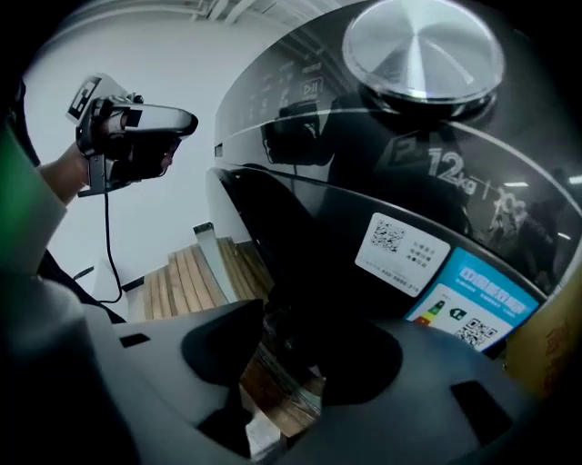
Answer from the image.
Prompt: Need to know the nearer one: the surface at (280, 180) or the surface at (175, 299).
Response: The surface at (280, 180) is nearer the lens.

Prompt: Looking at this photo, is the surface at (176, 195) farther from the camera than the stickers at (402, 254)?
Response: Yes

